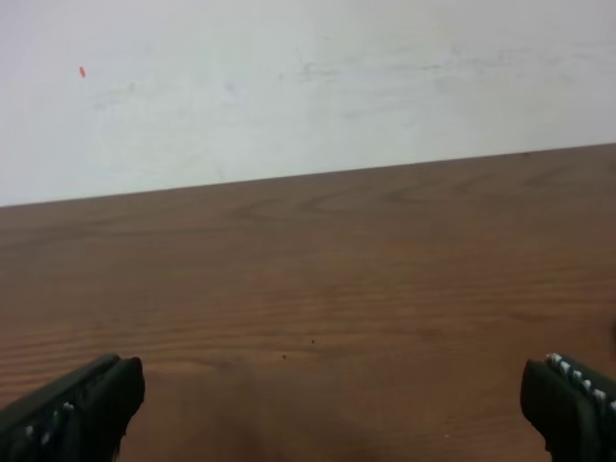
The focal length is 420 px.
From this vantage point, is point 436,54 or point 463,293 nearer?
point 463,293

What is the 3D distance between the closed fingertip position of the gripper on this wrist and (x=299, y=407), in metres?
0.206

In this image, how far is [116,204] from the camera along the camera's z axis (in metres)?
0.583

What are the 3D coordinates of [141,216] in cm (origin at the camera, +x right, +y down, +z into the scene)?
(-21.1, -1.9, 54.7)

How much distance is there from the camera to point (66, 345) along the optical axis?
35.5cm

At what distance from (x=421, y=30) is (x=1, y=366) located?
0.572 metres

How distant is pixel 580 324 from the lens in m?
0.321

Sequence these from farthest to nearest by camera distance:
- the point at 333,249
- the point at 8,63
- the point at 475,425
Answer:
the point at 8,63
the point at 333,249
the point at 475,425

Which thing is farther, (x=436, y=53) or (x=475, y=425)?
(x=436, y=53)

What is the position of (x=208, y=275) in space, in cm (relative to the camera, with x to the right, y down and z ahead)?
(-9.8, 4.4, 42.3)

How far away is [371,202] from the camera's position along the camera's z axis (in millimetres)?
529

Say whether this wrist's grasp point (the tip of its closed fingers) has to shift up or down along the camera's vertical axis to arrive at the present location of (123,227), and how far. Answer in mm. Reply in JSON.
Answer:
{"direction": "up", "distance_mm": 38}

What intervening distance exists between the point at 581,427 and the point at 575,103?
672mm

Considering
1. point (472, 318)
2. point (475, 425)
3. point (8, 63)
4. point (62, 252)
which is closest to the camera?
point (475, 425)

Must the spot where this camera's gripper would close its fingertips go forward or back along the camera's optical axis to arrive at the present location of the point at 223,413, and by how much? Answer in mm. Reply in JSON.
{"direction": "forward", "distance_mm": 190}

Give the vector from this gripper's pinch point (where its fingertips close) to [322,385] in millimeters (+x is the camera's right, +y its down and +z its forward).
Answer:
(5, 76, 201)

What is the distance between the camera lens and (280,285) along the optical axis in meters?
0.398

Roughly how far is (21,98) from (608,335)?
68.2cm

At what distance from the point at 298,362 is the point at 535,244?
11.04 inches

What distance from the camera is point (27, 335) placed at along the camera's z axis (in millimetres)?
371

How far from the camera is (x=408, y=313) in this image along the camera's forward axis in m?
0.350

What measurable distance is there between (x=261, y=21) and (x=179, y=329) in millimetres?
381

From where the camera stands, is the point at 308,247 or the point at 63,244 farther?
the point at 63,244

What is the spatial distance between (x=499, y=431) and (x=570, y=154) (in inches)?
20.69

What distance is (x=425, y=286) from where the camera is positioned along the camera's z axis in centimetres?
37.9

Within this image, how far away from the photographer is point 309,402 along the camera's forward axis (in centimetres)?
28.6

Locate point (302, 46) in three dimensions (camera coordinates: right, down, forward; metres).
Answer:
(-0.007, -0.237, 0.537)
